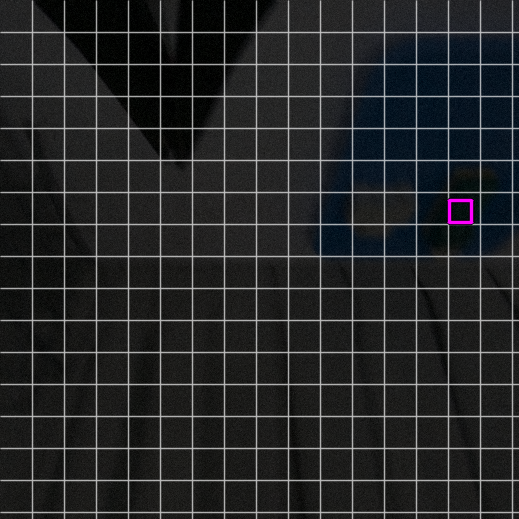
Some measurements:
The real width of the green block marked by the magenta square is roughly 53 mm.
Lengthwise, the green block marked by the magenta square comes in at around 124 mm.
